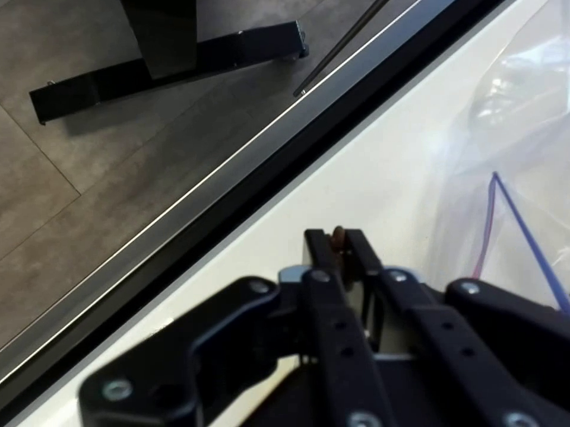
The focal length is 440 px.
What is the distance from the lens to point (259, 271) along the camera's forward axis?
26.8 cm

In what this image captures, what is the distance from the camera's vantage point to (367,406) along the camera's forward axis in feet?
0.237

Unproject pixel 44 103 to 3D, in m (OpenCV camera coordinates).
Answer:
(-0.540, -0.247, 0.941)

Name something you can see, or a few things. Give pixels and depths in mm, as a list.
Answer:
- countertop (380, 178): 283 mm

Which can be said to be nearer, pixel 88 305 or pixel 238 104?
pixel 88 305

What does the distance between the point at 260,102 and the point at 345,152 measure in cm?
92.9

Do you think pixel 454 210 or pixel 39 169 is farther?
pixel 39 169

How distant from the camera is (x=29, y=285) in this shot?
1.053 m

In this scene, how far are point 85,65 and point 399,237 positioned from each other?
102.9 centimetres

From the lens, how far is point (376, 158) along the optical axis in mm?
282

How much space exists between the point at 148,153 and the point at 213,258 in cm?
91.7

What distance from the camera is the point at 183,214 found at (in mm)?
306

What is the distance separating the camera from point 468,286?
124 millimetres

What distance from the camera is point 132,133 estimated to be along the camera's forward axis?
43.01 inches

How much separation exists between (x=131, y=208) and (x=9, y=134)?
0.344 m

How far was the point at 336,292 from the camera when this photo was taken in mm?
120

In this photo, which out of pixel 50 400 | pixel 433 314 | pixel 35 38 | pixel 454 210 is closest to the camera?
pixel 433 314

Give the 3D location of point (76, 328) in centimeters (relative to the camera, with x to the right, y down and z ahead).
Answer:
(-14.5, 8.1, 29.4)
